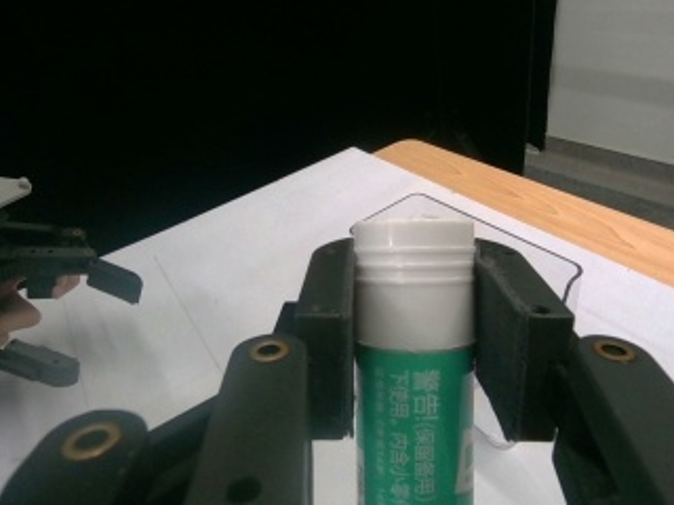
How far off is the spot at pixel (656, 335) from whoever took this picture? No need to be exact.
29 cm
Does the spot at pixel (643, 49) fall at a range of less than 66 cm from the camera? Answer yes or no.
no
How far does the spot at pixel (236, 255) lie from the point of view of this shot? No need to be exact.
48 cm
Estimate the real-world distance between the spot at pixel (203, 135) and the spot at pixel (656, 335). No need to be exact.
93 cm
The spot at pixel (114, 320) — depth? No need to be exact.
43 cm
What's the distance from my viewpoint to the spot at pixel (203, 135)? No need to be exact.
101 cm
